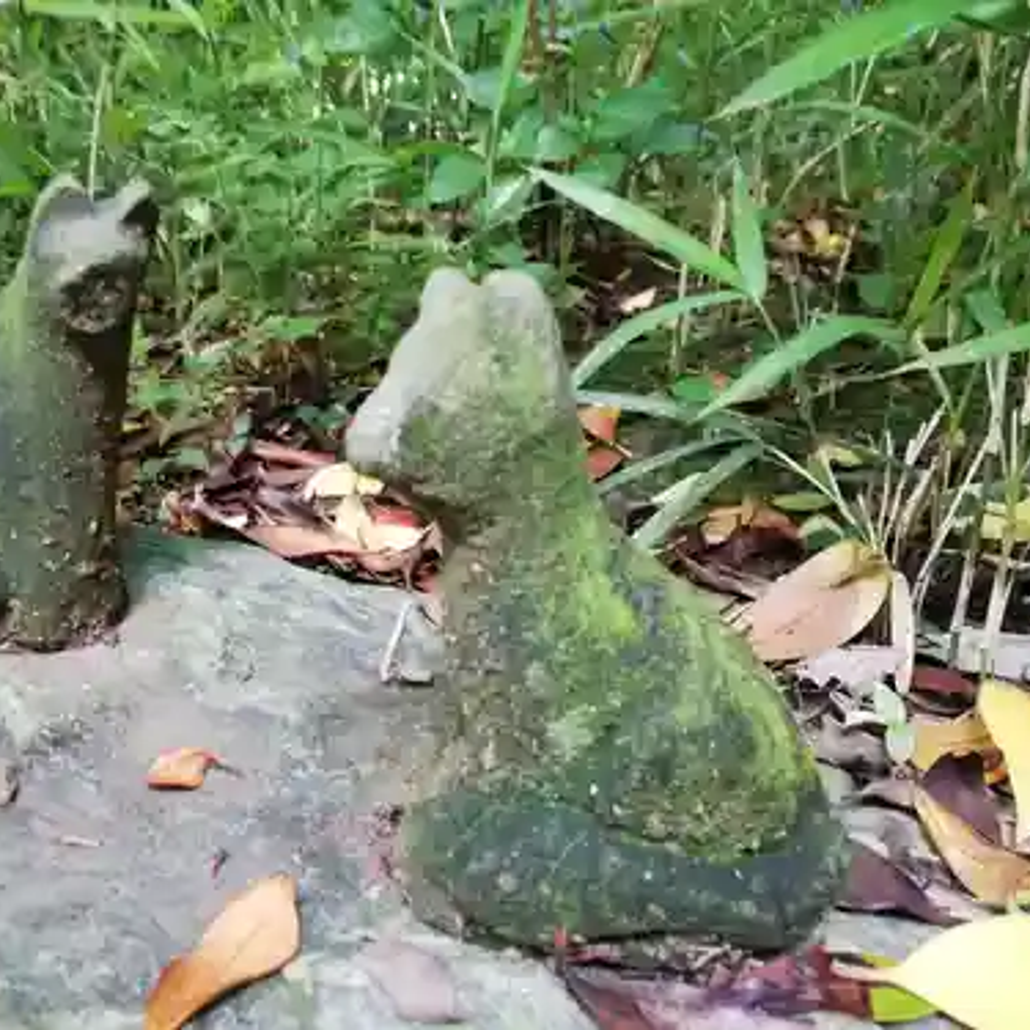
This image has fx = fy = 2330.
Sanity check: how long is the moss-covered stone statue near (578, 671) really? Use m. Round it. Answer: I'd say 0.27 m.
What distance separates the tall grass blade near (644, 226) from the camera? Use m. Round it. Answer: About 1.09 m.
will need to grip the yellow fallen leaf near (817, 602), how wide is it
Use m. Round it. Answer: Close to 0.04 m.
